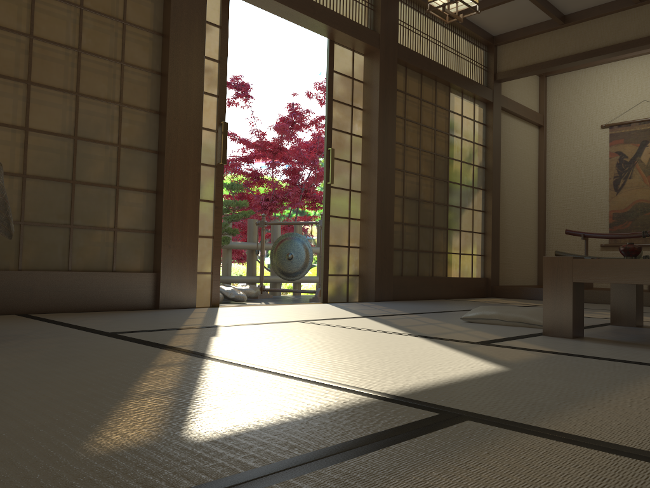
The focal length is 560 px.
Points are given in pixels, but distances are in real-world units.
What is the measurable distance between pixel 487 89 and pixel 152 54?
4.09 metres

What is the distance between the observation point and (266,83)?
37.7 ft

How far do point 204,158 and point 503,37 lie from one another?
13.7ft

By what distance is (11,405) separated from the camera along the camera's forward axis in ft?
3.44

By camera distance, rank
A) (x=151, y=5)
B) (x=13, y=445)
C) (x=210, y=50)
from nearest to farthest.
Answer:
(x=13, y=445), (x=151, y=5), (x=210, y=50)

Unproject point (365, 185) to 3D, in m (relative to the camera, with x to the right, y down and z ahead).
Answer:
(0.36, -0.52, 5.02)

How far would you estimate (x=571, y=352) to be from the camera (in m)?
1.95

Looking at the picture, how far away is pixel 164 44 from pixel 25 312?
1.81 metres

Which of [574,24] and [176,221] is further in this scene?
[574,24]

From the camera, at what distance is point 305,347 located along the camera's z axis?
1.91 metres

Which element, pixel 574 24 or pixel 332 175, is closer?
pixel 332 175

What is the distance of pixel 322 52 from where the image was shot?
12.0 m

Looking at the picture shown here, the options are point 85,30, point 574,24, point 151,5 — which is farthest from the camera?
point 574,24

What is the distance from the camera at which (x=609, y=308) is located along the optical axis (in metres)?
4.74

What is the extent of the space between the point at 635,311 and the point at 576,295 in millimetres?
833

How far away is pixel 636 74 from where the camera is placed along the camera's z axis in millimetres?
6706

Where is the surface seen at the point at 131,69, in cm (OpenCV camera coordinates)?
(-117, -106, 342)

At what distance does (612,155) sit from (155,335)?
6401 millimetres

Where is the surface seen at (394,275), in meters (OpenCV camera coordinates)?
(0.65, 0.29, 5.23)

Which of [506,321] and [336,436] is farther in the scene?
[506,321]

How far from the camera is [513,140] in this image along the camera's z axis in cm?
692

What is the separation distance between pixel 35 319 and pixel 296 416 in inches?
80.3

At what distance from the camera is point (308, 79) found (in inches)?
467
